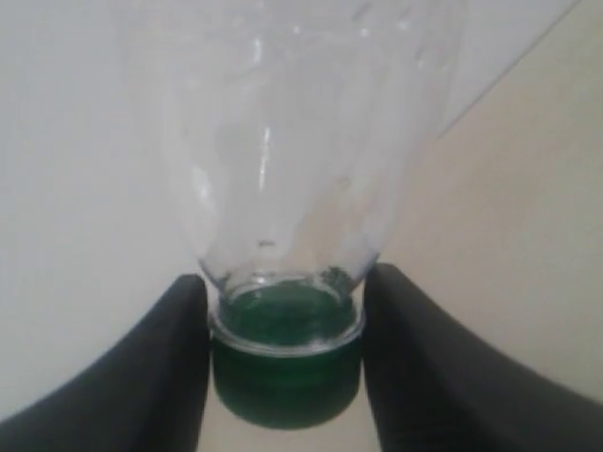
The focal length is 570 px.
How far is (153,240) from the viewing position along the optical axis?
46.7cm

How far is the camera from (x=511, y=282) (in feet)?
1.351

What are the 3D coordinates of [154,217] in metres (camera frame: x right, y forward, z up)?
(-0.118, 0.455, 0.007)

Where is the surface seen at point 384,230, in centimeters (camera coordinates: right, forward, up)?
(7.2, 50.0, -0.3)

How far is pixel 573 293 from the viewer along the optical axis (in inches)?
15.09

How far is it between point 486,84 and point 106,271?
0.359 meters

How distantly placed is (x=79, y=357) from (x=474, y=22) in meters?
0.440

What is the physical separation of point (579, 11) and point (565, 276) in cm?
23.2

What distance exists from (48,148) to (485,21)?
0.348 metres

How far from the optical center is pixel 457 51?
467 millimetres

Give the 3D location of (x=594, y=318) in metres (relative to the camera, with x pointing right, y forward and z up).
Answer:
(0.180, 0.370, -0.056)

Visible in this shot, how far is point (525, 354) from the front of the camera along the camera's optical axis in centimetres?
38.6

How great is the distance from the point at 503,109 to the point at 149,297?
0.341 metres

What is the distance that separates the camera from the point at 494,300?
16.30 inches

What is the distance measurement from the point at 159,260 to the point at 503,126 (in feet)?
1.002

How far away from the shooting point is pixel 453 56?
1.536ft

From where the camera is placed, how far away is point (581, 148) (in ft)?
1.384

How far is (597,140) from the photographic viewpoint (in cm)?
41.7
